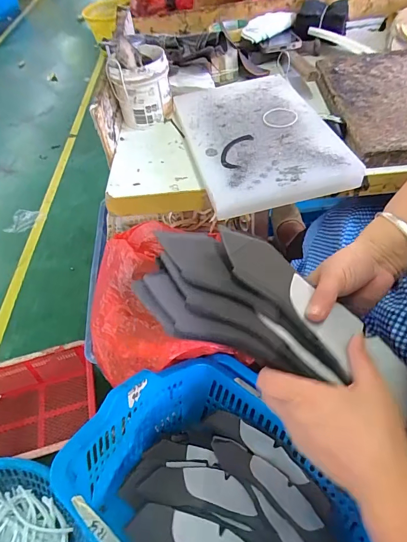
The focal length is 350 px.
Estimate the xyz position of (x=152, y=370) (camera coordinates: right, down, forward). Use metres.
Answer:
(-0.110, 0.213, 0.755)

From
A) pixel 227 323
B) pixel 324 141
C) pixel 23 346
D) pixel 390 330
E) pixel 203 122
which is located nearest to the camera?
pixel 227 323

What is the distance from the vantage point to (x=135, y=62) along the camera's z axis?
56.1 centimetres

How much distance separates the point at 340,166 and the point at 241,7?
1.875 ft

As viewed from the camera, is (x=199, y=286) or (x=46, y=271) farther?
(x=46, y=271)

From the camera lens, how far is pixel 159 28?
2.681 feet

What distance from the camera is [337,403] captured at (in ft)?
0.86

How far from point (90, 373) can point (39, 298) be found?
48.9cm

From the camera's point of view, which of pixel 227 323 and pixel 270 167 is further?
pixel 270 167

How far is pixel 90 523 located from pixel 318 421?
1.329 ft

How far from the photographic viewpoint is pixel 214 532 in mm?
624

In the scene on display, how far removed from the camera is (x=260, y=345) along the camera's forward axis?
11.84 inches

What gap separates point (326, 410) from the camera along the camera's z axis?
0.26 m

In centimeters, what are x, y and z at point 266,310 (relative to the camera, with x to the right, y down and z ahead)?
(5.6, 3.5, 31.4)

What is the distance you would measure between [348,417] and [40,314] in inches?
49.61

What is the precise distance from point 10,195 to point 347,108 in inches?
74.11

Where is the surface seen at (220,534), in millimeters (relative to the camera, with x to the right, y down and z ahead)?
(29, 461, 622)

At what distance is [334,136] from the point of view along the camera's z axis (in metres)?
0.49

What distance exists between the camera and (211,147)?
50.4cm

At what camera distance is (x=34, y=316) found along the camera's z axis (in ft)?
4.25

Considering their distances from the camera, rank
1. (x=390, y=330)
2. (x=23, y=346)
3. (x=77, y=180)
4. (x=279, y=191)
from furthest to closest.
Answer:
1. (x=77, y=180)
2. (x=23, y=346)
3. (x=279, y=191)
4. (x=390, y=330)

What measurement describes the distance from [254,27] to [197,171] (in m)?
0.41

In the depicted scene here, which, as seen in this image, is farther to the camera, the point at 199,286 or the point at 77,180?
the point at 77,180
